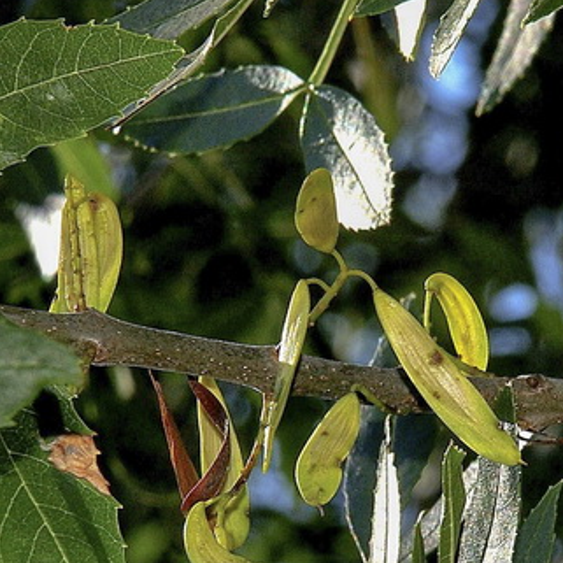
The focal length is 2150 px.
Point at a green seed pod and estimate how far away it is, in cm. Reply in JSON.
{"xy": [444, 384], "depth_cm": 36.4}
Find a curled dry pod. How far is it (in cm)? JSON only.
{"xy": [285, 365], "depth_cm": 36.5}
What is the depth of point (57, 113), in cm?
35.3
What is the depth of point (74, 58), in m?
0.352
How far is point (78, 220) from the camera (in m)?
0.388
